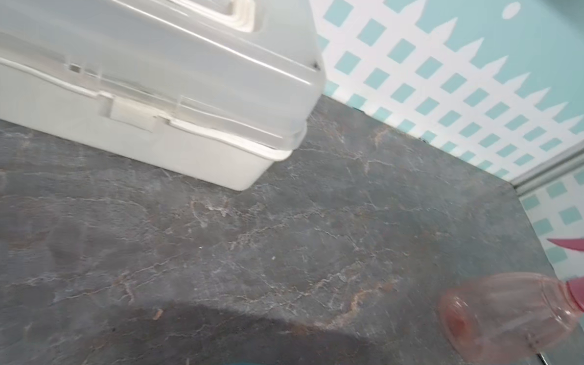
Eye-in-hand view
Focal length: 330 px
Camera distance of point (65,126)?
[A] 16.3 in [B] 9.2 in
B
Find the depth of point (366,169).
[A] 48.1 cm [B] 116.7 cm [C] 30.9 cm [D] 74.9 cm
A
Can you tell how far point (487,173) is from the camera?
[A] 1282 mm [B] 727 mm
B
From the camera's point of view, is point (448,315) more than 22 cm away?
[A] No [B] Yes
B
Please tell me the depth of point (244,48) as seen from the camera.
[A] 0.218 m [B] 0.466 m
A
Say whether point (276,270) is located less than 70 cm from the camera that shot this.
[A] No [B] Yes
B
